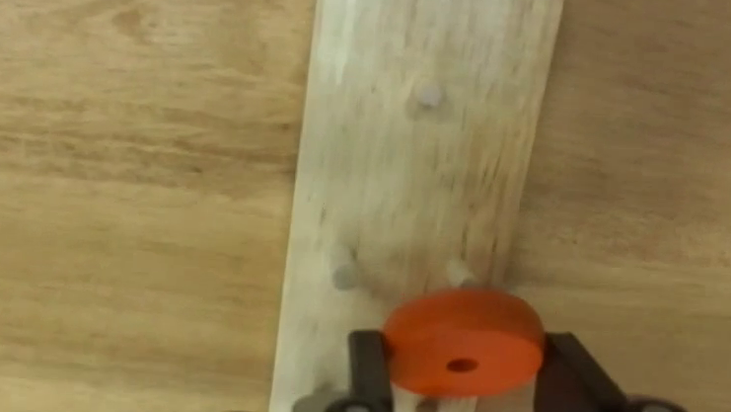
(1) Is the disk seen at x=463, y=326 more than 7cm in width?
(A) No (B) Yes
Solution: (A)
(2) Could you tell me how far apart the disk seen at x=463, y=326 and the lone peg seen at x=426, y=95 really are?
(A) 5.9cm (B) 9.7cm
Solution: (A)
(3) What is the distance between the camera and the lone peg seen at x=426, y=95?
(A) 32.3cm (B) 17.5cm
Solution: (B)
